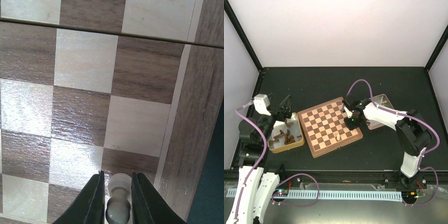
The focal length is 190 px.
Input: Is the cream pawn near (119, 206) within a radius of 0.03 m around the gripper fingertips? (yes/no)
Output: Yes
